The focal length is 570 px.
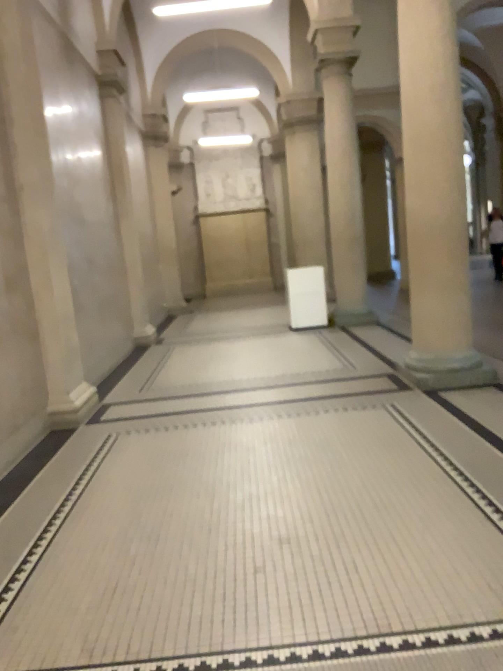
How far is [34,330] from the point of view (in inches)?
190

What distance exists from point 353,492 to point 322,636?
1202 mm

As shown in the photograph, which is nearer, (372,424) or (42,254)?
(372,424)

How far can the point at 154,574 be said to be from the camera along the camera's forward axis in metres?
2.58

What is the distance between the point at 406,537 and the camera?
8.78ft

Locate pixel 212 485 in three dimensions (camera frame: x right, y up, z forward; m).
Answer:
(-0.25, -0.93, 3.49)

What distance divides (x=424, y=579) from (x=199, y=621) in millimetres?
936

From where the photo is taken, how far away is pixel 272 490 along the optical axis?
334cm

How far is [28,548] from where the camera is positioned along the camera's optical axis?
293cm

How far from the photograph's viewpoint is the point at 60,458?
13.8ft

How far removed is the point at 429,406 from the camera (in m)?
4.62

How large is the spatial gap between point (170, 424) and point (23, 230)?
6.75 ft

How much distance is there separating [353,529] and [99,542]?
1295 millimetres

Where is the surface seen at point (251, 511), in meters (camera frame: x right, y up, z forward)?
(-0.01, -0.97, 3.10)

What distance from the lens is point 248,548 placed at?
2732 millimetres

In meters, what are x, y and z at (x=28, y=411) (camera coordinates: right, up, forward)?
(-1.81, -0.63, 4.61)

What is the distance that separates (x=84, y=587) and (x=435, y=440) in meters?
2.43

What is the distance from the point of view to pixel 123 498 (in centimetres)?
343

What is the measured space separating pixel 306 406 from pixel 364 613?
281 cm
